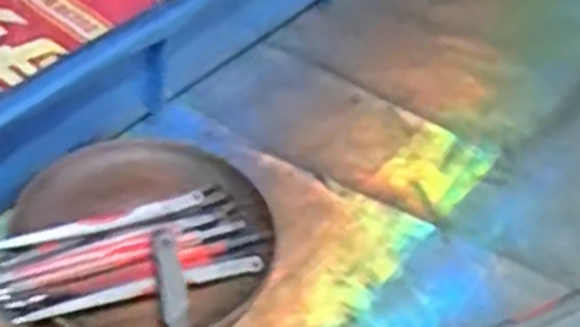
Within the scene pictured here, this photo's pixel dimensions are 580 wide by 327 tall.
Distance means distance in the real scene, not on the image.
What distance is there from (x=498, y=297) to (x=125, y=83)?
19.5 centimetres

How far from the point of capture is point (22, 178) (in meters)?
0.425

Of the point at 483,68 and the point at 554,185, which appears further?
the point at 483,68

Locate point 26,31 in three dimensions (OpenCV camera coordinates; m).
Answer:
(-0.147, -0.074, 0.510)

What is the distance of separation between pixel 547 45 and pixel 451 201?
0.471 ft

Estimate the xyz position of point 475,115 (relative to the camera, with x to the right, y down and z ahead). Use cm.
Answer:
(9.9, -2.6, 51.4)

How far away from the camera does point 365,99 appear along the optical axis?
0.512 metres

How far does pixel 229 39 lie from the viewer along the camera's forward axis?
50.0cm

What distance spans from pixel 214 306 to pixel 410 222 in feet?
0.358

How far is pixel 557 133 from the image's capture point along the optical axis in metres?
0.515

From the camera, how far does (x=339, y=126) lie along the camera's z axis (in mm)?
497

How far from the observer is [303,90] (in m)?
0.532

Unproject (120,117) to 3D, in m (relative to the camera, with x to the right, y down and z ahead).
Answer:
(-0.085, -0.023, 0.463)

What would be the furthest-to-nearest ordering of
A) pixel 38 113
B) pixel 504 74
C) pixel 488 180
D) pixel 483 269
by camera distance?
pixel 504 74, pixel 488 180, pixel 483 269, pixel 38 113

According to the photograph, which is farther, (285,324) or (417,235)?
(417,235)

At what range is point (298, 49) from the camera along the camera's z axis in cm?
54.3

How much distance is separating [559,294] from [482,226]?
1.86 inches

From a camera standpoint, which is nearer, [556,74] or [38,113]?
[38,113]

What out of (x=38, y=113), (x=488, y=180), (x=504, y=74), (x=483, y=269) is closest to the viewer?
(x=38, y=113)

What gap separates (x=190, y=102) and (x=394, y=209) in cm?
12.5

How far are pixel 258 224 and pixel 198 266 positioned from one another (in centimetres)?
3.6

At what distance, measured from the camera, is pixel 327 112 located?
20.02 inches

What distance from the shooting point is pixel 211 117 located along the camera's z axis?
1.644 ft
